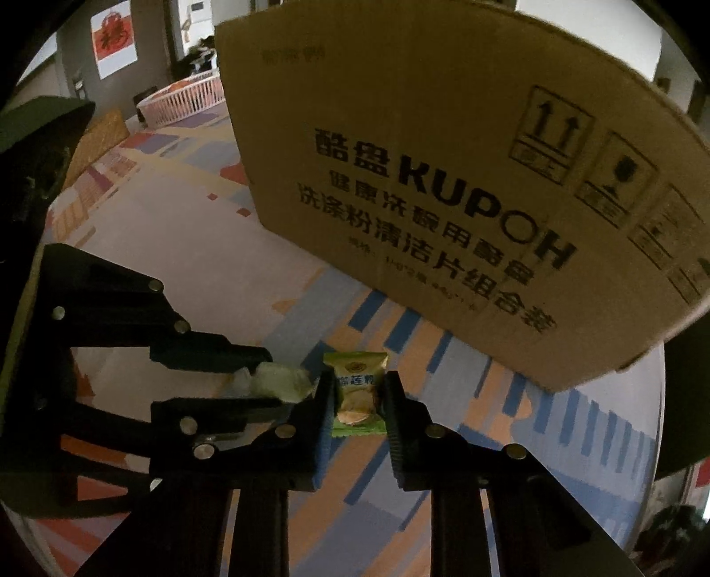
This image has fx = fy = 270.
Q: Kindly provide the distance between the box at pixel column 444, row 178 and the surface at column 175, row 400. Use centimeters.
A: 12.2
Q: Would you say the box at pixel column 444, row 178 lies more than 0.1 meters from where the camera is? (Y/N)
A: N
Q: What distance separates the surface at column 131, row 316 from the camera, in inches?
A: 3.4
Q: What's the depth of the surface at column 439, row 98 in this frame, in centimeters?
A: 5.6
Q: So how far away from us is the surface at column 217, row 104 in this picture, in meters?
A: 0.408
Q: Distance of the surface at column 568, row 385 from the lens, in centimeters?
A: 11.0
